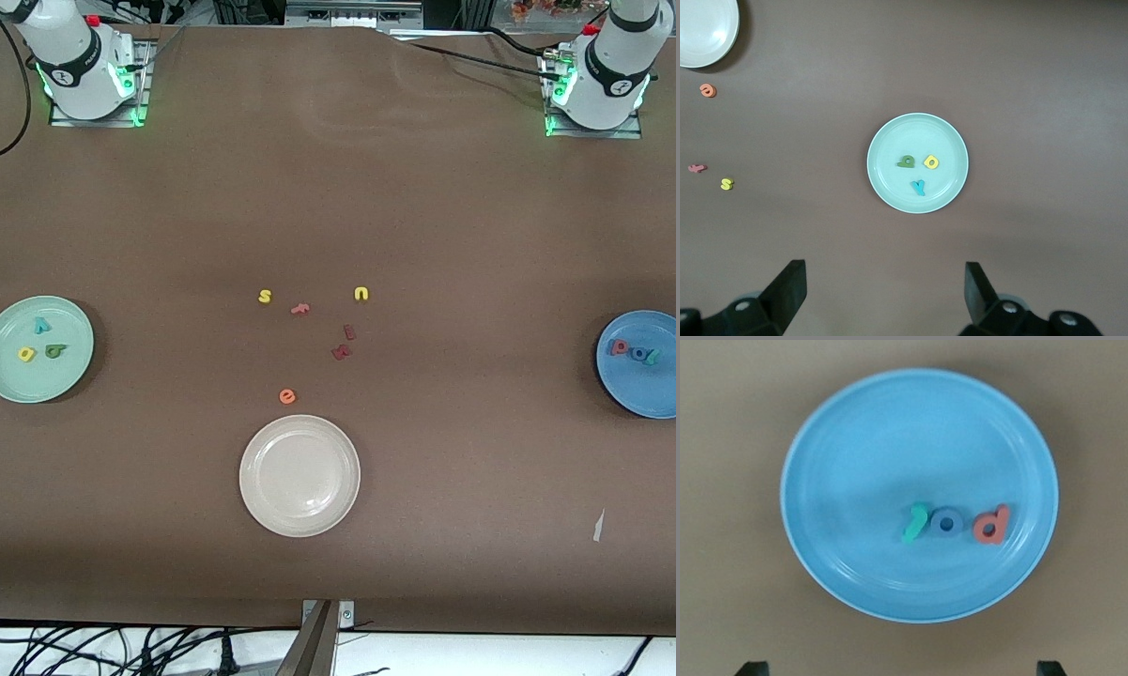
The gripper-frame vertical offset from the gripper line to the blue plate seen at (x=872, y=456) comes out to 0.08 metres up.
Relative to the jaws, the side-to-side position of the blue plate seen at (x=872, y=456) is 0.03 metres left.
